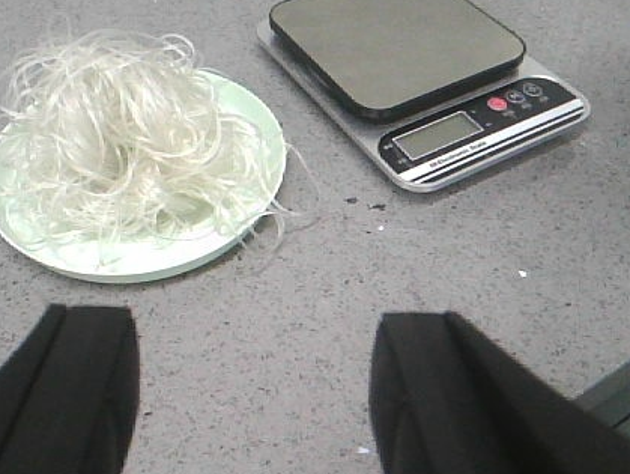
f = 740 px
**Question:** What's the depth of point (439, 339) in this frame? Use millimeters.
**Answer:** Approx. 108 mm.

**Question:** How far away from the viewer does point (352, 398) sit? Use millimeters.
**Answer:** Approx. 363 mm.

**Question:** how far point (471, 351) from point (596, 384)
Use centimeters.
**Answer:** Approx. 30.1 cm.

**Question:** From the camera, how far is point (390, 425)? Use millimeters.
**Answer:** Approx. 105 mm.

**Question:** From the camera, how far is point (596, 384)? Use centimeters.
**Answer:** Approx. 37.5 cm.

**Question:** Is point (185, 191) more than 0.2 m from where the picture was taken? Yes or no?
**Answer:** Yes.

